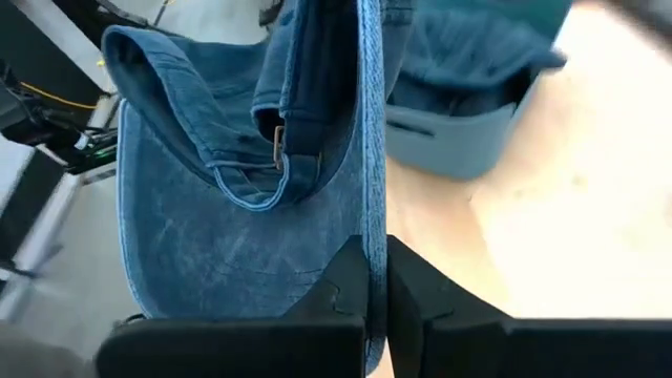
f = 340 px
Between pixel (x=125, y=231) and pixel (x=653, y=179), the object deeper in the scene is pixel (x=653, y=179).
Checking the hat at (x=375, y=226) against pixel (x=306, y=69), the farther from the camera turns out to be pixel (x=306, y=69).
Between pixel (x=412, y=166) and pixel (x=19, y=62), the object deeper in the scene is pixel (x=19, y=62).
The actual distance between pixel (x=260, y=236) and the hat at (x=375, y=226) is close to 87 mm.
From the viewpoint of this photo, pixel (x=260, y=236) is 162 mm away.
